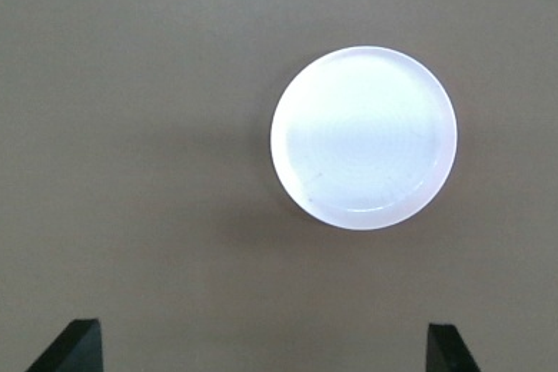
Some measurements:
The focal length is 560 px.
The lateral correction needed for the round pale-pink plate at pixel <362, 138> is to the right.
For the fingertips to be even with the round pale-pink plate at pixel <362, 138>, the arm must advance 40 cm.
